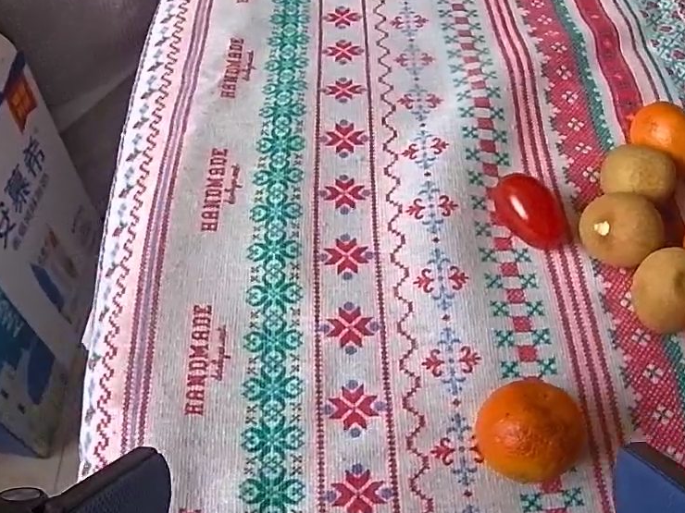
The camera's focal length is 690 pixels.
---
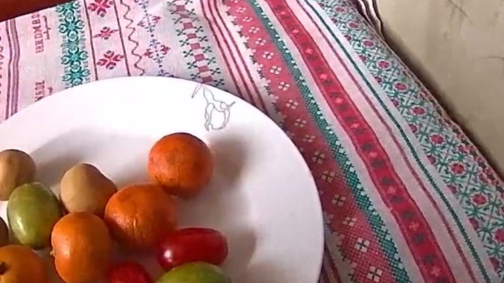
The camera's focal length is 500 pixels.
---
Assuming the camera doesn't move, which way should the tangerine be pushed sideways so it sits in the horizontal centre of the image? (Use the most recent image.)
Right.
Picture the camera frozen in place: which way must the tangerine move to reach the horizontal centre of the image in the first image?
Left.
